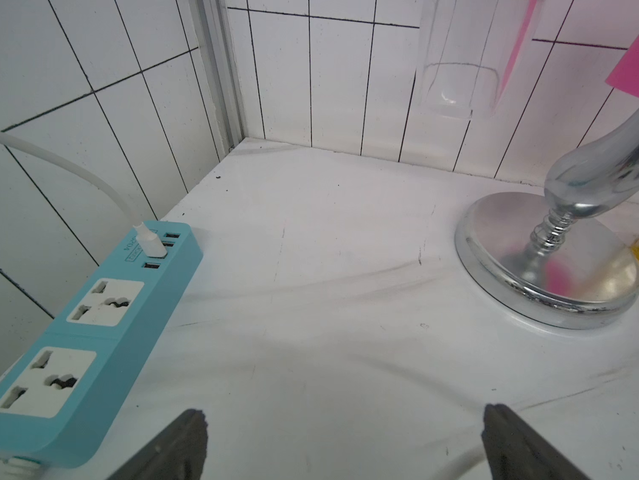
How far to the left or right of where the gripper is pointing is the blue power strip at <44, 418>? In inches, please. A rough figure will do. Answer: Close to 6 in to the left.
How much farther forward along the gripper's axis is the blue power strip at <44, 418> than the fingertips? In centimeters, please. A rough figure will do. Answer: 3 cm.
